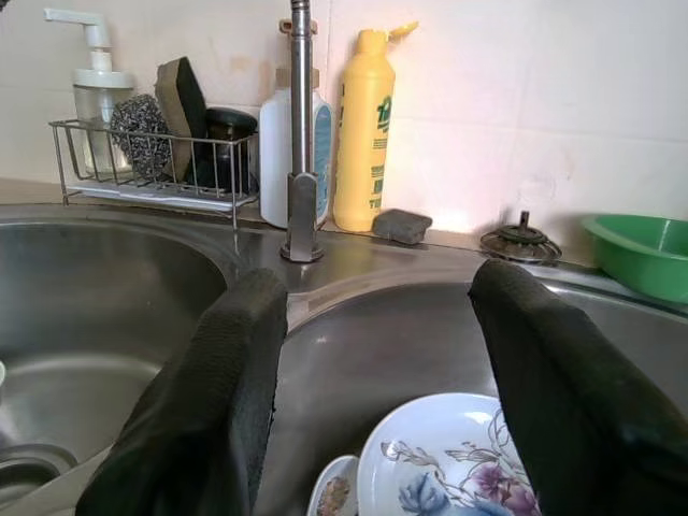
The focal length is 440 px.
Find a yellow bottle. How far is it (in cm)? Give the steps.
Location: (369, 74)
Opposite edges: (344, 229), (384, 33)
Apparent size = sqrt((384 - 344)**2 + (229 - 33)**2) = 200 px
Physical size ~ 18.6 cm
Depth = focal length * physical size / apparent size = 440 * 18.6 / 200 = 40.9 cm
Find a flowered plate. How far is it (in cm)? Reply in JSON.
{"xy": [441, 457], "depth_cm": 33.1}
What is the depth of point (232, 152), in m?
0.41
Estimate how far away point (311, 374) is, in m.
0.29
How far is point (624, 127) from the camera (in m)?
0.41
